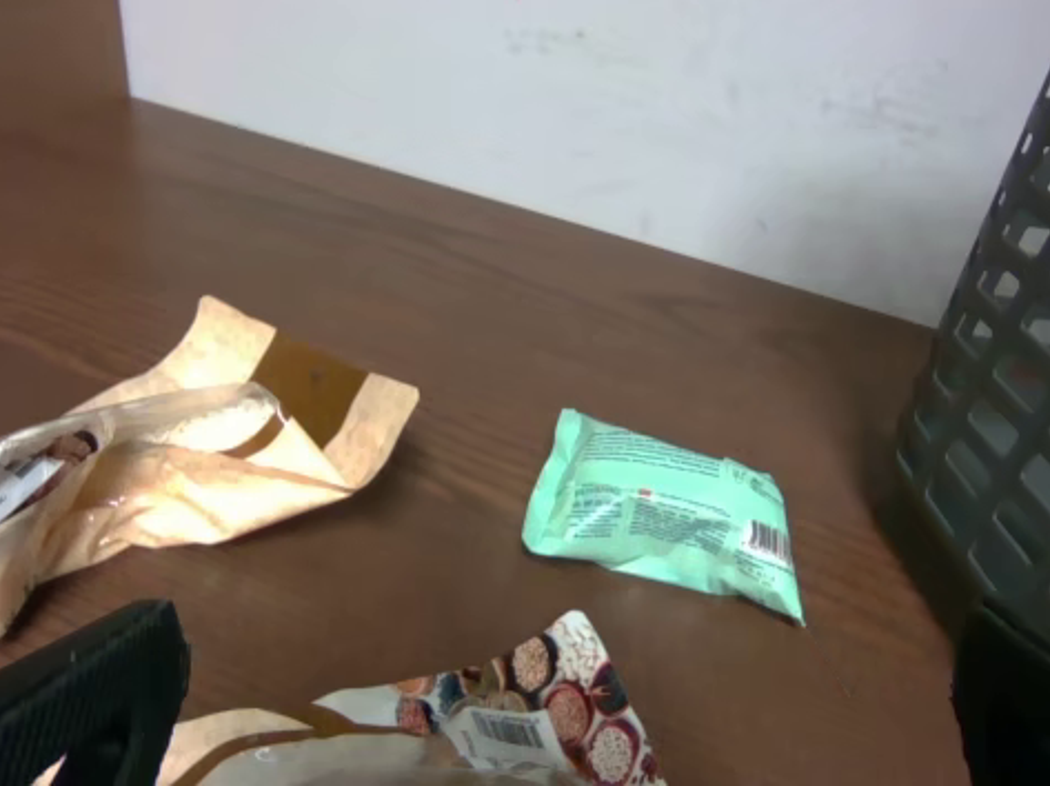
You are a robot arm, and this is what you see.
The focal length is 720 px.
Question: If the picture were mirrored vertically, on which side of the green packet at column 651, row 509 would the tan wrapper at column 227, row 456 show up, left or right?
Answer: left

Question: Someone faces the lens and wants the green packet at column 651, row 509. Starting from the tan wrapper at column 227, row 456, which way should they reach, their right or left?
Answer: left

